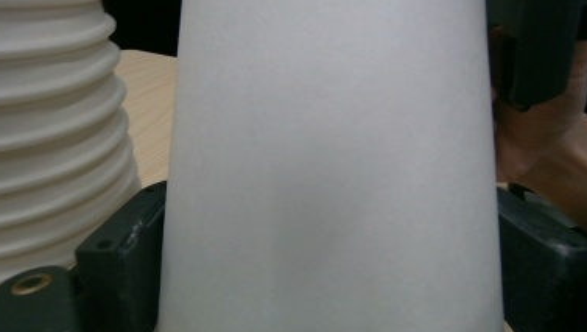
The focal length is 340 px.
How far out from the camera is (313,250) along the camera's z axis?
0.055 meters

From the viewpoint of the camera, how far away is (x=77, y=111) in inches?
4.27

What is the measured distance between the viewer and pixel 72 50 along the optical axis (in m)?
0.102

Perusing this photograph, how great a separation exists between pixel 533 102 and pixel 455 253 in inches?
1.45

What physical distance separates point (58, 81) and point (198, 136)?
66mm

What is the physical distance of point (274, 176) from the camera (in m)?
0.055

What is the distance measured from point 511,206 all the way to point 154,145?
12.00 inches

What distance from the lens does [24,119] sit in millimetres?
95

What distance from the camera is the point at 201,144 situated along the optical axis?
0.062 metres

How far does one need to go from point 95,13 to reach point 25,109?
0.041 m

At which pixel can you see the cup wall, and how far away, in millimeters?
(329, 181), 54 millimeters

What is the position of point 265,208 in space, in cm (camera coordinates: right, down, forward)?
(-0.5, 0.7, 5.6)

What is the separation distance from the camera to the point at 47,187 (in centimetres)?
10.9

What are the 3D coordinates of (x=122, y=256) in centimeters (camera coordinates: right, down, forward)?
(-3.1, 1.6, 5.9)

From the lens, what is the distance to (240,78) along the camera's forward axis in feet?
0.189

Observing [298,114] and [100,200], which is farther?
[100,200]

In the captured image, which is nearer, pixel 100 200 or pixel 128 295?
pixel 128 295
